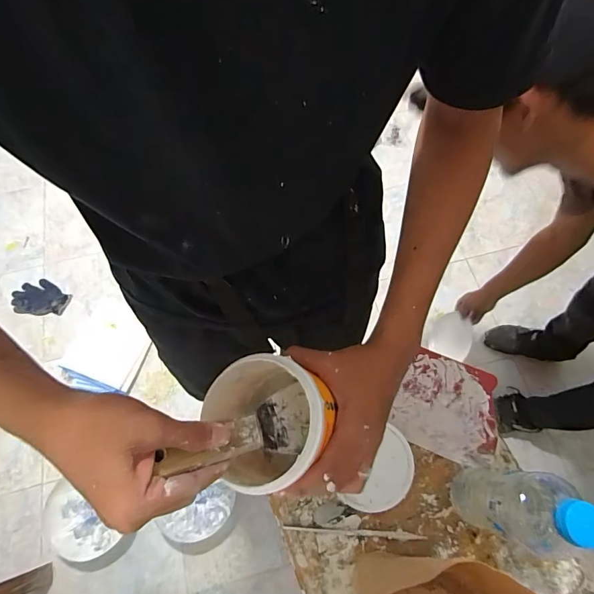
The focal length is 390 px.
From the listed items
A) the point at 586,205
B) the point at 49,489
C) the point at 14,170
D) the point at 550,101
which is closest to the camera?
the point at 550,101

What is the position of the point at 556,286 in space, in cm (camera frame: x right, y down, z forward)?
(105.8, -4.0, 153.2)

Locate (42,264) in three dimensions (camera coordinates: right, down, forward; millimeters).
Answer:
(-1007, -130, 1569)

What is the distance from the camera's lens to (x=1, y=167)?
1.848 metres

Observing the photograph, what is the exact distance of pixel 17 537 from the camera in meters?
1.186

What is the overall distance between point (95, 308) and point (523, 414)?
5.036 ft

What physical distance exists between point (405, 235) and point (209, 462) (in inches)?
10.88

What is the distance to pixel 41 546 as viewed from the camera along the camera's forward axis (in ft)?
3.885

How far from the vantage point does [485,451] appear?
0.516 m

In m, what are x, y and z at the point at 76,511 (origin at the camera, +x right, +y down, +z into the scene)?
(-0.664, 0.648, 1.189)

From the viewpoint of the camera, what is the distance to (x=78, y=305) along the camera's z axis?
147.9 cm

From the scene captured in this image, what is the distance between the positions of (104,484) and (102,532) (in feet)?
3.888

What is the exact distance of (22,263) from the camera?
5.145ft

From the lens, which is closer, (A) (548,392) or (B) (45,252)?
(A) (548,392)

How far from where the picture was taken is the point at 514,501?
34.1 cm

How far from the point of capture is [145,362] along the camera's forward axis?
1.380 meters

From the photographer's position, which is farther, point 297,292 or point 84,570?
point 84,570

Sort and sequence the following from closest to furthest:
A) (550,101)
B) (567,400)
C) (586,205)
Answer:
(550,101)
(586,205)
(567,400)

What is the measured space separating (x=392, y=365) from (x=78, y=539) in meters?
1.268

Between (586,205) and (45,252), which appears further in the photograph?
(45,252)

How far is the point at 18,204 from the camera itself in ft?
5.645

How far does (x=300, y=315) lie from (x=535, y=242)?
0.808 metres

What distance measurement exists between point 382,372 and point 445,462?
0.258 m
